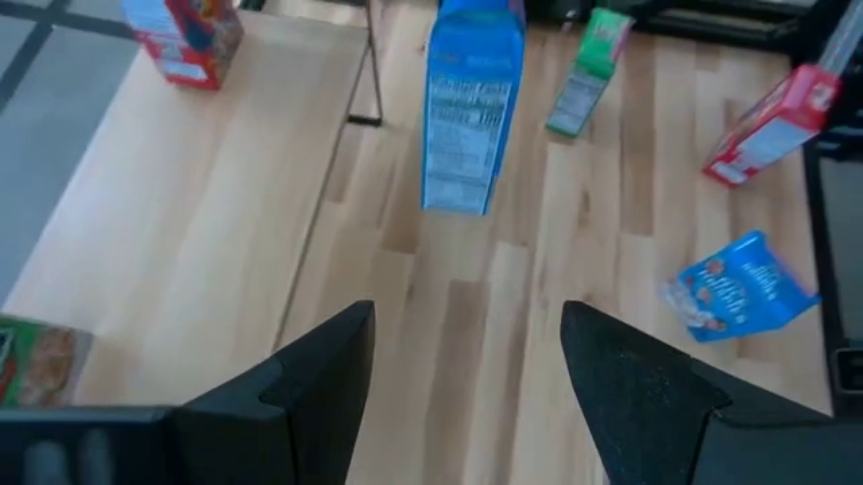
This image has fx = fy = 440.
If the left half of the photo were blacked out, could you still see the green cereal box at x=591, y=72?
yes
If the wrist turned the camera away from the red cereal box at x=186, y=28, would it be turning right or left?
right
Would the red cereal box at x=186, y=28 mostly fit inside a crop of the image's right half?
no
